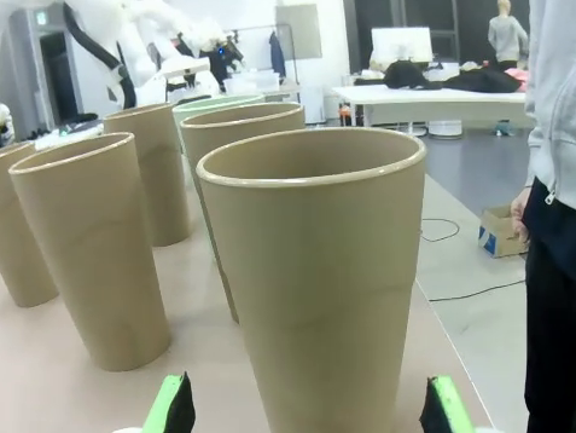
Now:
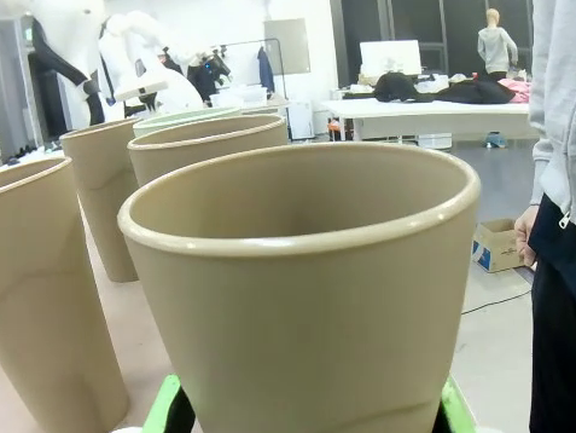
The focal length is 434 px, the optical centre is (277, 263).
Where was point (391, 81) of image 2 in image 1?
[401, 69]
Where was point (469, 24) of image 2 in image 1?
[480, 13]
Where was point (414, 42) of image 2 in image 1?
[426, 30]
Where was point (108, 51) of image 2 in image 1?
[125, 36]
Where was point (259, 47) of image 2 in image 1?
[270, 32]
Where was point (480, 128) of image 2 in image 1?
[487, 116]
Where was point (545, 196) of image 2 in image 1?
[536, 178]
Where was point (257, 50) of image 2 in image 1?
[269, 35]
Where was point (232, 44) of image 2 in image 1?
[244, 29]
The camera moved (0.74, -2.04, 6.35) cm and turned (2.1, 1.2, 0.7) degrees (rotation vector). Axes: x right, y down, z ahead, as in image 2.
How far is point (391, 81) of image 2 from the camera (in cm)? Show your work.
Match in image 1: (401, 69)
Lens distortion: too large to triangulate
Estimated depth: about 177.3 cm
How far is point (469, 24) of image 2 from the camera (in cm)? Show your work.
Match in image 1: (480, 13)
Lens distortion: too large to triangulate
Estimated depth: about 561.3 cm
